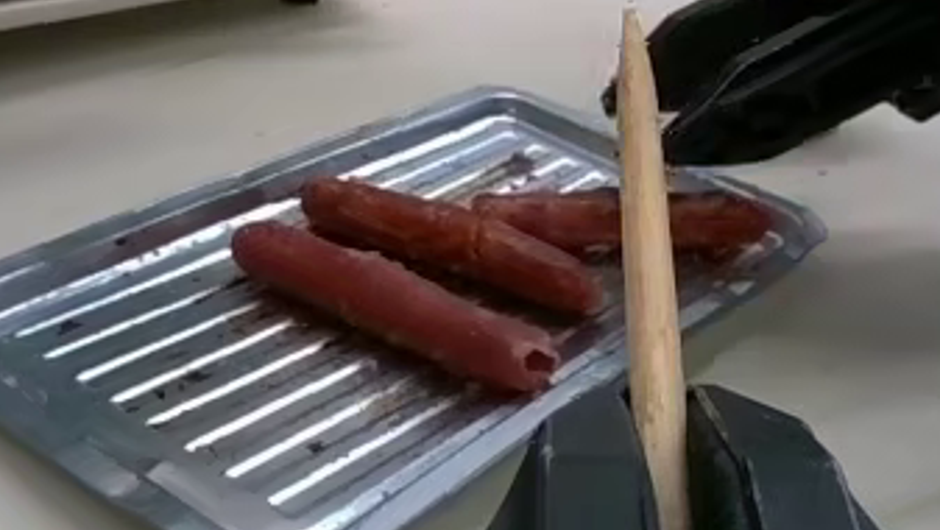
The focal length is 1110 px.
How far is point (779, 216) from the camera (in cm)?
33.2
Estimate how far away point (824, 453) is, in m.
0.081
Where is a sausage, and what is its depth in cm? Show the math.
Position in the image: (366, 291)
Endpoints: (379, 336), (409, 270)
Size in pixels = √((409 - 379)² + (336 - 270)²) = 72 px
Real size ≈ 1.7 cm
Depth = focal length × real size / size in pixels = 1110 × 1.7 / 72 = 26.2 cm
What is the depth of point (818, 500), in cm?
7.5
